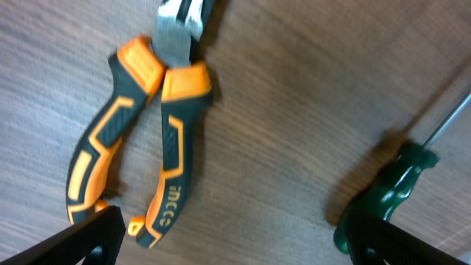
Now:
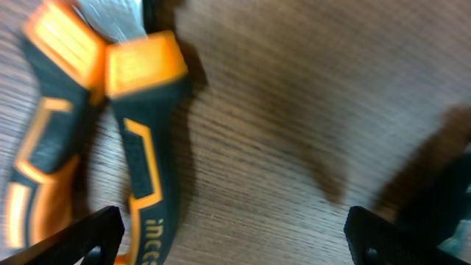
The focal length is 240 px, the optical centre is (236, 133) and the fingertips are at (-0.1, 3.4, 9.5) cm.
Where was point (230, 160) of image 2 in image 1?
[230, 152]
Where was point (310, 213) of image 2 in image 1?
[285, 198]
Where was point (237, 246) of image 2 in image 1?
[227, 220]
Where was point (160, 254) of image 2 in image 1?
[174, 214]
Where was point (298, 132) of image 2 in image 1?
[280, 136]
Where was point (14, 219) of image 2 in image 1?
[77, 178]
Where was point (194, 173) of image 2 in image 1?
[203, 159]
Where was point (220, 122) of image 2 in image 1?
[226, 124]
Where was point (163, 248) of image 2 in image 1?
[177, 210]
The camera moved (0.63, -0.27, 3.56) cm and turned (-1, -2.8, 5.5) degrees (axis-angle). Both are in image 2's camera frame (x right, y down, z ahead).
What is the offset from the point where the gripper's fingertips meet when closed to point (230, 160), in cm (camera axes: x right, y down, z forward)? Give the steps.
Match in image 1: (230, 152)
Lens distortion: small
With the camera's turn undone = (230, 152) rotated by (1, 2.8, -5.5) degrees = (243, 148)
Parallax in x = 243 - 230 = 13 px
Pixels from centre = 243 - 236 = 7 px
Depth = (focal length * move right - pixels from centre * move ahead) / parallax = (240 * 0.63 - 7 * 3.56) / 13 = (151.2 - 24.92) / 13 = 126.28 / 13 = 9.7 cm
Right of the camera = (x - centre x) * depth / focal length = (230 - 236) * 9.7 / 240 = -0.2 cm
Down from the camera = (y - centre y) * depth / focal length = (160 - 133) * 9.7 / 240 = 1.1 cm
Offset = (right, down, depth) - fingertips = (-0.2, 1.1, 9.7) - (-0.1, 3.4, 9.5) = (-0.1, -2.3, 0.2) cm
Is that point where the fingertips would close? no
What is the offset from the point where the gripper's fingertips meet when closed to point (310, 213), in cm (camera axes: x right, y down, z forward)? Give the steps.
Match in image 1: (285, 198)
Lens distortion: small
With the camera's turn undone = (285, 198) rotated by (1, 2.8, -5.5) degrees = (303, 189)
Parallax in y = 189 - 213 = -24 px
Pixels from centre = 189 - 133 = 56 px
Depth = (focal length * move down - pixels from centre * move ahead) / parallax = (240 * (-0.27) - 56 * 3.56) / (-24) = (-64.8 - 199.36) / (-24) = -264.16 / (-24) = 11.0 cm
Right of the camera = (x - centre x) * depth / focal length = (310 - 236) * 11.0 / 240 = 3.4 cm
Down from the camera = (y - centre y) * depth / focal length = (213 - 133) * 11.0 / 240 = 3.7 cm
Offset = (right, down, depth) - fingertips = (3.4, 3.7, 11.0) - (-0.1, 3.4, 9.5) = (3.5, 0.3, 1.5) cm
Is that point where the fingertips would close? maybe
